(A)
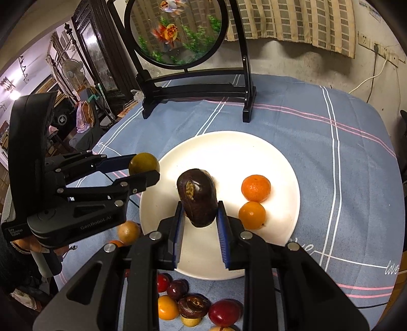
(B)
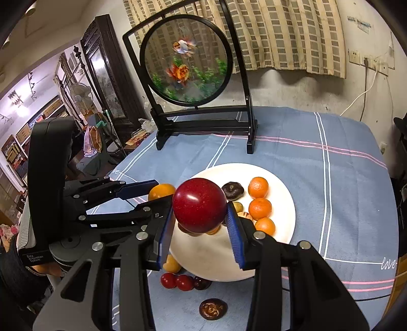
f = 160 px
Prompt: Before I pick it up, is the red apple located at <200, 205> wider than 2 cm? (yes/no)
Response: yes

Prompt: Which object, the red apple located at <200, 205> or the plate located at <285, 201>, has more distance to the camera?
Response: the plate

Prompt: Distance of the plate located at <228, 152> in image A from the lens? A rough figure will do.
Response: ~29 cm

